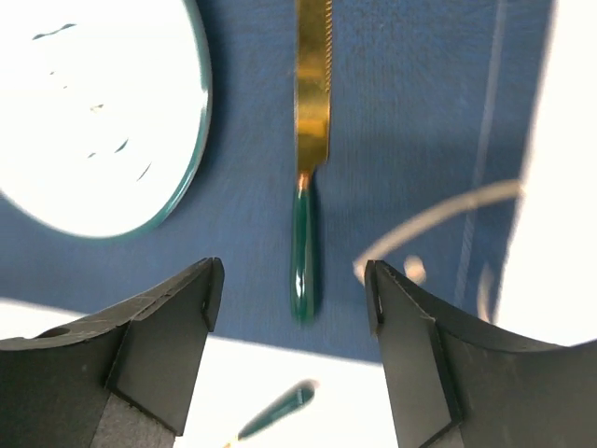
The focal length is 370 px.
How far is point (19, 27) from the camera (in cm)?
19.9
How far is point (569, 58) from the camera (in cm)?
14.2
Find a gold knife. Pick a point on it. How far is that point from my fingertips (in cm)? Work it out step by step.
Where the fingertips would meet: at (292, 268), depth: about 14.9 cm
Gold knife: at (305, 201), depth: about 18.9 cm
Ahead = object depth - fingertip depth = 18.9 - 14.9 = 4.0 cm
Right of the fingertips: about 0.5 cm
Down from the fingertips: about -2.9 cm
Total distance = sqrt(ahead^2 + right^2 + down^2) = sqrt(4.0^2 + 0.5^2 + (-2.9)^2) = 5.0 cm
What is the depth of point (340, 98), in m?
0.17
